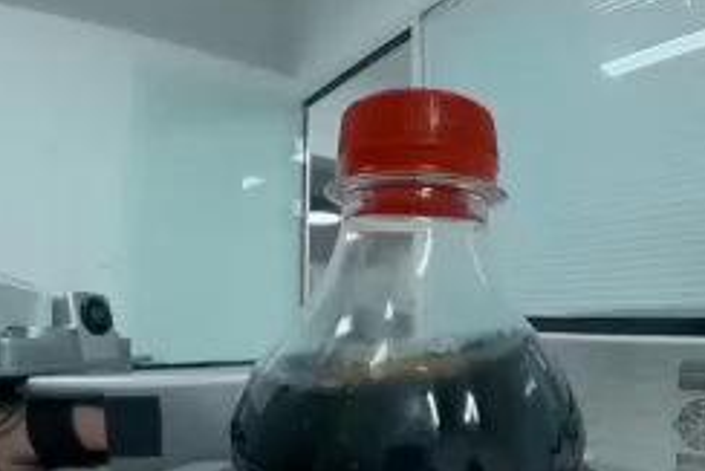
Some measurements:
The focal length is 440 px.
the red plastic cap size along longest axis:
3.2 centimeters.
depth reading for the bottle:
6.7 centimeters.
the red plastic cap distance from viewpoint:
8.3 centimeters.
